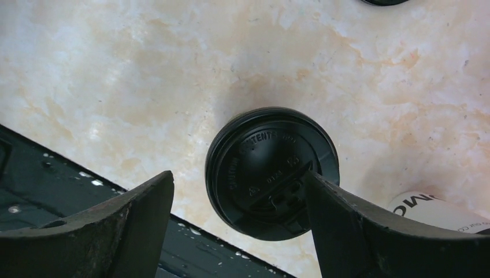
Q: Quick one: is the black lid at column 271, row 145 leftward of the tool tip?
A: no
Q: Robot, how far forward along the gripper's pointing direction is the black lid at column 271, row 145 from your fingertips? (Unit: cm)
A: 1.4 cm
